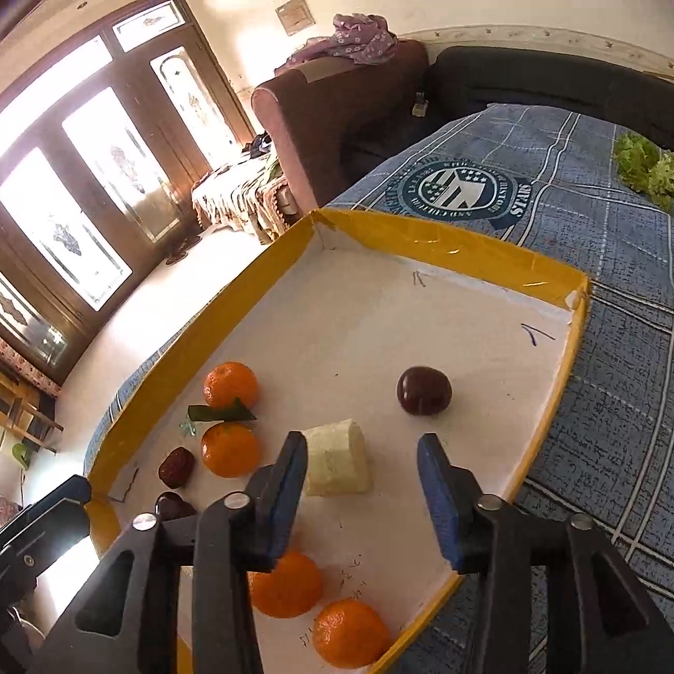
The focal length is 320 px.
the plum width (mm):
29
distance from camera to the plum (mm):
159
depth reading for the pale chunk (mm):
141
